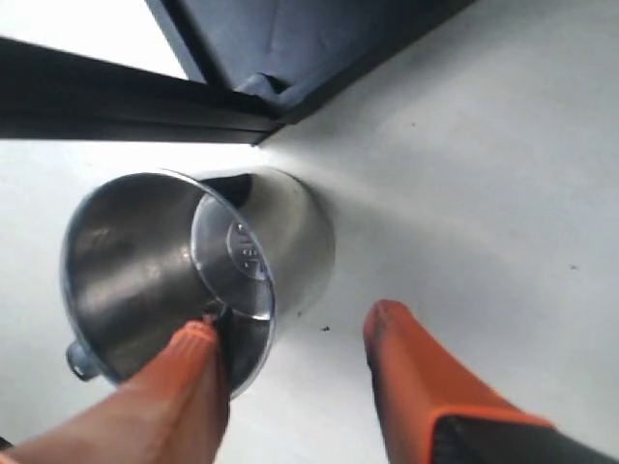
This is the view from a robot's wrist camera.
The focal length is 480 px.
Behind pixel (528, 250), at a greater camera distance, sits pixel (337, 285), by 29 mm.
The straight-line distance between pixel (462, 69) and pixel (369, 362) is 124 mm.
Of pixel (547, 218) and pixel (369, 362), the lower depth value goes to pixel (369, 362).
